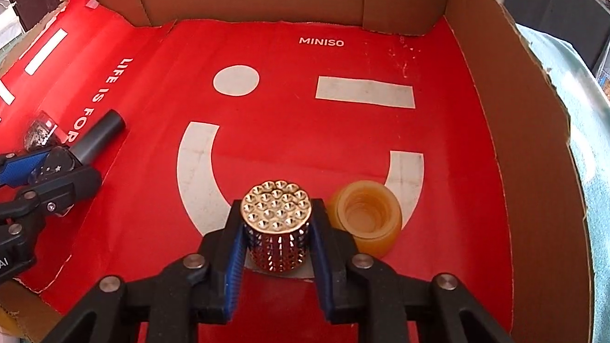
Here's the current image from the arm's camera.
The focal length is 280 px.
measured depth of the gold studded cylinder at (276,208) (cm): 9.8
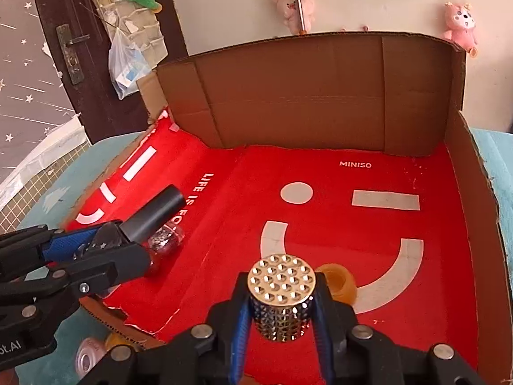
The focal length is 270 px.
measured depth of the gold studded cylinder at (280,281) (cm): 9.8
